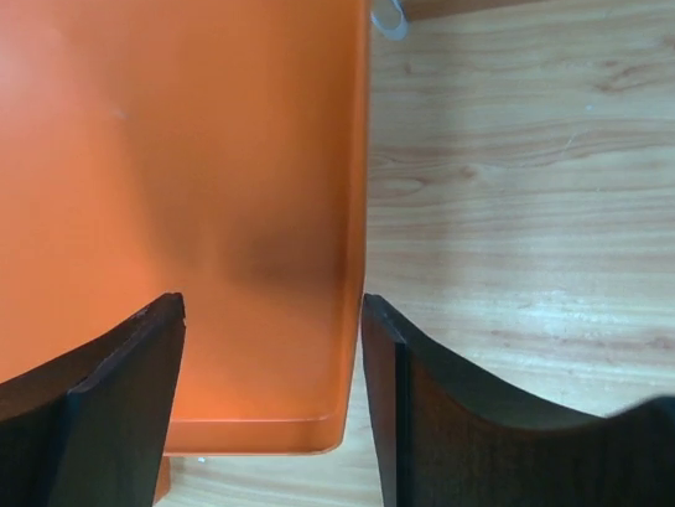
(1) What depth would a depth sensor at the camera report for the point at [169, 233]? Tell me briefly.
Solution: Looks like 17.6 cm.
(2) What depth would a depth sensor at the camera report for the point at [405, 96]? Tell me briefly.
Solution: Looks like 37.6 cm.
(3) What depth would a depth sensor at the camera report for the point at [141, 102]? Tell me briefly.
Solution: Looks like 16.1 cm.
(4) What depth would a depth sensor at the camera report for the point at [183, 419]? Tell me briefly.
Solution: Looks like 18.8 cm.
